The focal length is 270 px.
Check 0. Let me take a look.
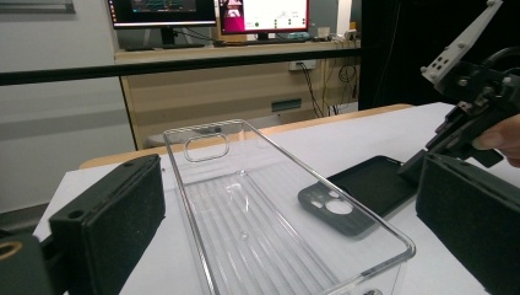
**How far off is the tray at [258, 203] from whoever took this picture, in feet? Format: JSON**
{"estimate_ft": 1.0}

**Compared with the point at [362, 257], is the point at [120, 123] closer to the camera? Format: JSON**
{"estimate": false}

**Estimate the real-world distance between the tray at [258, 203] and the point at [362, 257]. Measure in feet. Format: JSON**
{"estimate_ft": 0.5}

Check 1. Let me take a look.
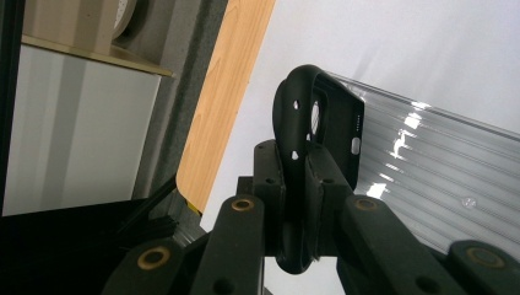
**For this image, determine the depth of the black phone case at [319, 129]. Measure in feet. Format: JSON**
{"estimate_ft": 0.5}

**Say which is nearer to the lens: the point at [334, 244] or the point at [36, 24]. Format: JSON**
{"estimate": "point at [334, 244]"}

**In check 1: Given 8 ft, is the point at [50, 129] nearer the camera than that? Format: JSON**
{"estimate": true}

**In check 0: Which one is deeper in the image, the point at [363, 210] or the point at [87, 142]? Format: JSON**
{"estimate": "point at [87, 142]"}

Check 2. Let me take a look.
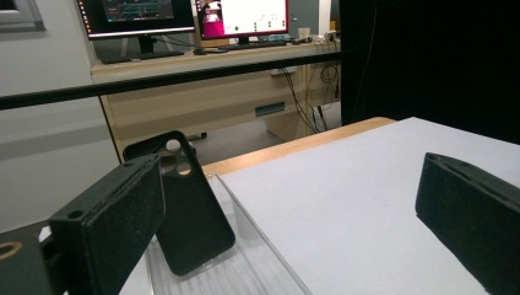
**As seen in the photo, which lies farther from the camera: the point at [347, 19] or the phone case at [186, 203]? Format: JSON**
{"estimate": "point at [347, 19]"}

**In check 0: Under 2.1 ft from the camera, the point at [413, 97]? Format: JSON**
{"estimate": false}

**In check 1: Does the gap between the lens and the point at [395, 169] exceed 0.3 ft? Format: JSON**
{"estimate": true}

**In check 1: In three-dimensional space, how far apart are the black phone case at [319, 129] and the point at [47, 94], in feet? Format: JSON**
{"estimate_ft": 4.0}

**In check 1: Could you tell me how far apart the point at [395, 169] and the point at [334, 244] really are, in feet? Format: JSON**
{"estimate_ft": 0.6}

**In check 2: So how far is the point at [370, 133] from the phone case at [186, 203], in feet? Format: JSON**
{"estimate_ft": 1.5}

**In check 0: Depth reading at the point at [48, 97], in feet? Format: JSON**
{"estimate_ft": 3.8}

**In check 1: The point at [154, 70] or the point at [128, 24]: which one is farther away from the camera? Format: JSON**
{"estimate": "point at [128, 24]"}

